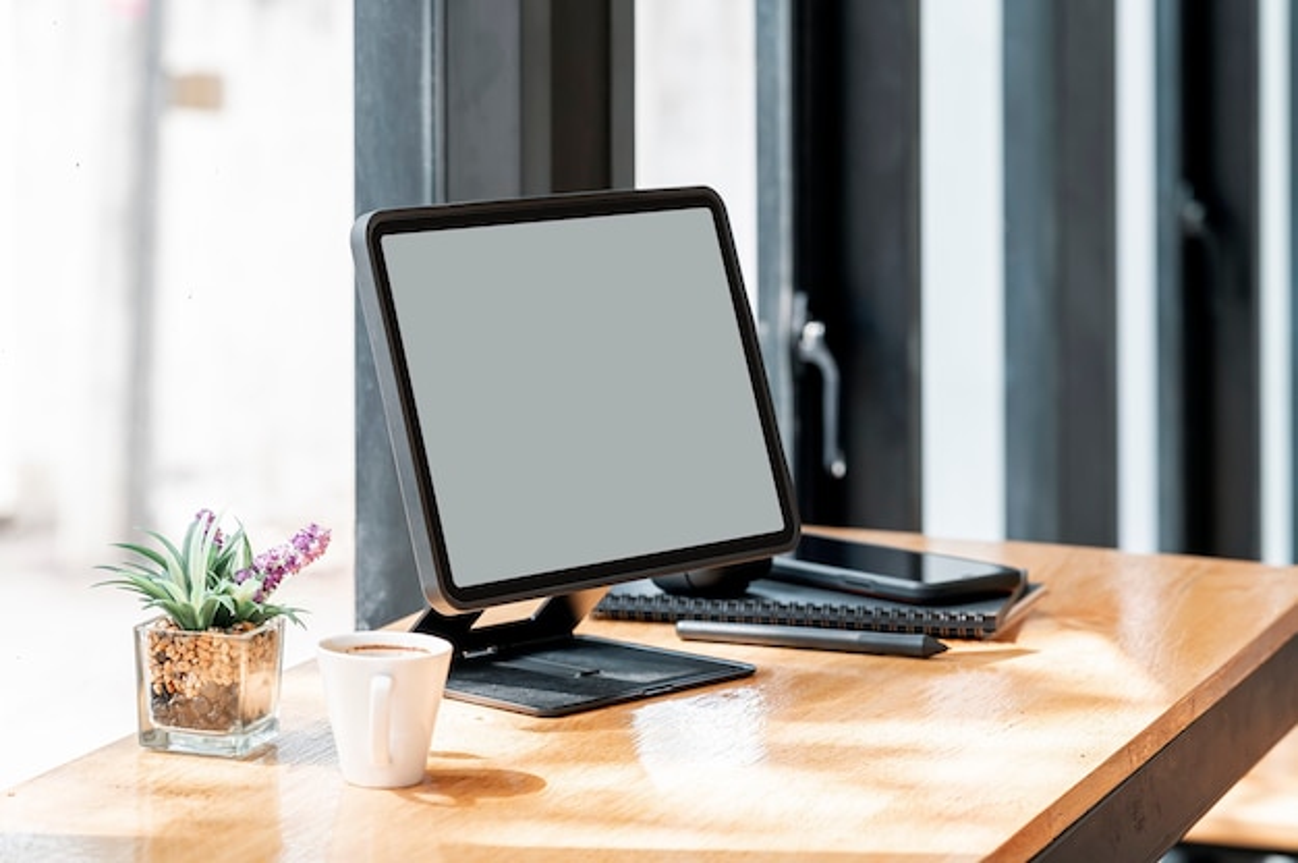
Prompt: how long is the spiral notebook
Give it in meters. A rough figure will do. Tell me briefly.
Response: It measures roughly 0.2 meters.

Prompt: The white ceramic mug less wide than 0.04 meters? Answer yes or no.
Response: No

